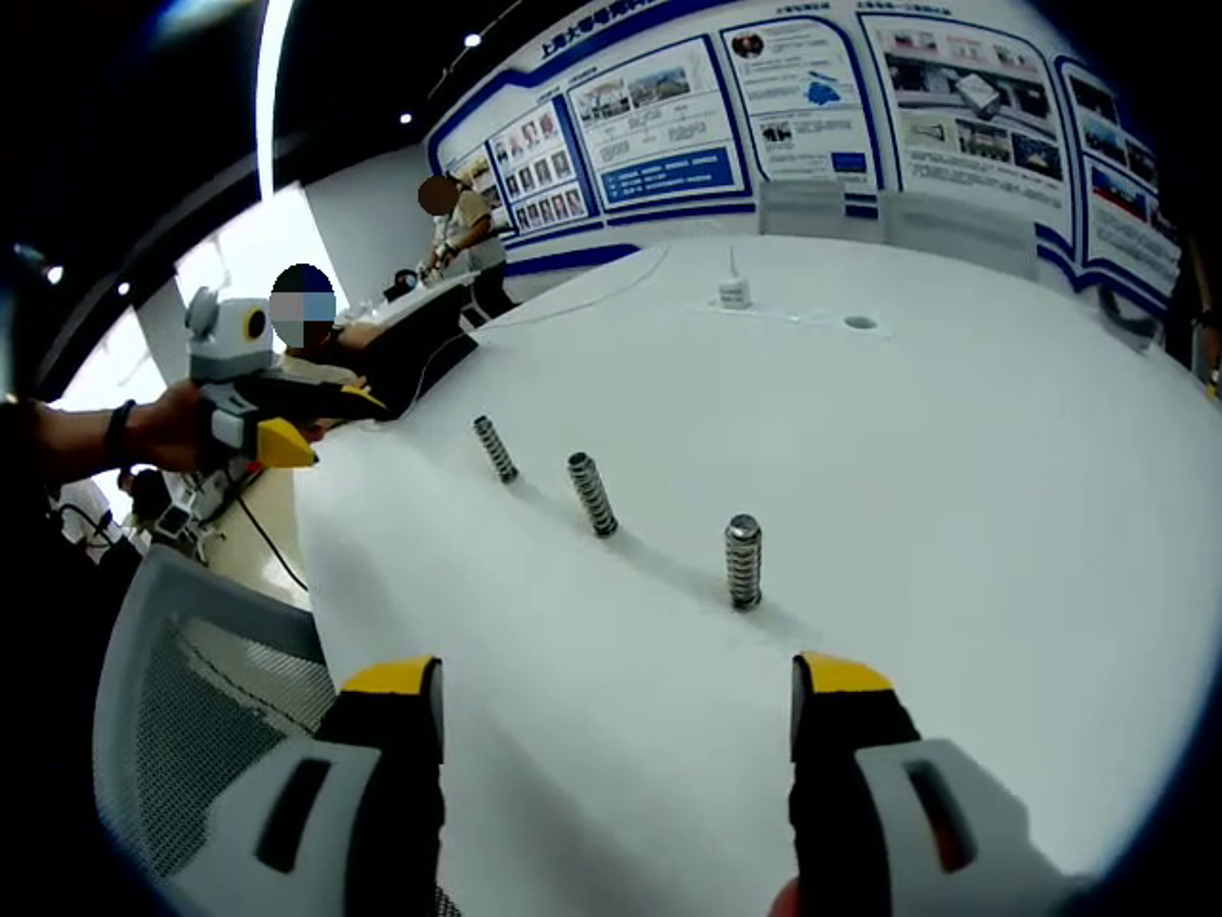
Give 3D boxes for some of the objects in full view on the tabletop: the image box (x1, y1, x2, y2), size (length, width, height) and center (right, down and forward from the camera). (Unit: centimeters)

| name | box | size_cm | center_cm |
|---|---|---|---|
| metal spring | [726, 514, 762, 611] | [1.4, 1.2, 5.9] | [6.0, 5.1, 16.8] |
| metal spring | [569, 453, 619, 537] | [1.5, 1.1, 5.6] | [-0.9, 2.4, 23.5] |

